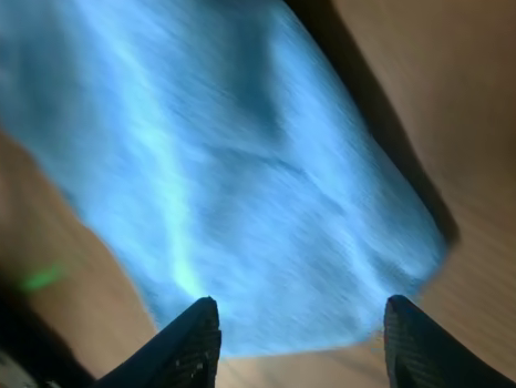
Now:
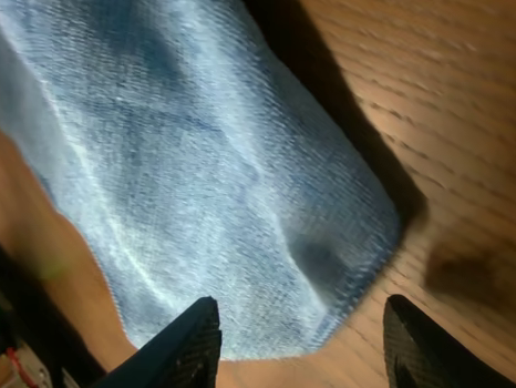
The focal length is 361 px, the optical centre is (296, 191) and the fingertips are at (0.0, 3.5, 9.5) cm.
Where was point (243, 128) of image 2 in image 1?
[340, 176]
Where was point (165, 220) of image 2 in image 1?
[231, 235]
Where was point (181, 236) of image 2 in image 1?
[246, 252]
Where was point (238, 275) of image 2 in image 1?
[305, 283]
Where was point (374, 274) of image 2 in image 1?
[428, 283]
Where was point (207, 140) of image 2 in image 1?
[291, 178]
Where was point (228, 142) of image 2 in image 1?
[312, 182]
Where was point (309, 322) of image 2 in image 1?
[367, 319]
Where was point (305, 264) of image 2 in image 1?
[376, 274]
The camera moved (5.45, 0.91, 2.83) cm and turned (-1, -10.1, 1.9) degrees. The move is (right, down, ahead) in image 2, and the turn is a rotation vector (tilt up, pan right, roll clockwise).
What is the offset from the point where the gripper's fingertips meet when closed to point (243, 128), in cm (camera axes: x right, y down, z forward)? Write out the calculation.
Match in image 1: (340, 176)
Lens distortion: small
Without the rotation = (340, 176) rotated by (1, 10.1, -1.9) degrees = (406, 166)
Shift in x = 406 - 243 = 163 px
Pixels from centre = 406 - 296 = 110 px
Depth = (focal length × move right - pixels from centre × move ahead) / shift = (361 × 5.45 - 110 × 2.83) / 163 = (1967.45 - 311.3) / 163 = 1656.15 / 163 = 10.2 cm
Right of the camera = (x - centre x) × depth / focal length = (243 - 296) × 10.2 / 361 = -1.5 cm
Down from the camera = (y - centre y) × depth / focal length = (128 - 191) × 10.2 / 361 = -1.8 cm
From the fingertips = (right, down, depth) - fingertips = (-1.5, -1.8, 10.2) - (0.0, 3.5, 9.5) = (-1.5, -5.3, 0.7) cm
Between the fingers? no
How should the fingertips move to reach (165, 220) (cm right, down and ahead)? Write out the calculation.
Match in image 1: (231, 235)
Lens distortion: small
Without the rotation = (231, 235) rotated by (1, 10.1, -1.9) degrees = (297, 229)
Shift in x = 297 - 165 = 132 px
Pixels from centre = 297 - 296 = 1 px
Depth = (focal length × move right - pixels from centre × move ahead) / shift = (361 × 5.45 - 1 × 2.83) / 132 = (1967.45 - 2.83) / 132 = 1964.62 / 132 = 14.9 cm
Right of the camera = (x - centre x) × depth / focal length = (165 - 296) × 14.9 / 361 = -5.4 cm
Down from the camera = (y - centre y) × depth / focal length = (220 - 191) × 14.9 / 361 = 1.2 cm
From the fingertips = (right, down, depth) - fingertips = (-5.4, 1.2, 14.9) - (0.0, 3.5, 9.5) = (-5.4, -2.3, 5.4) cm
Between the fingers? no
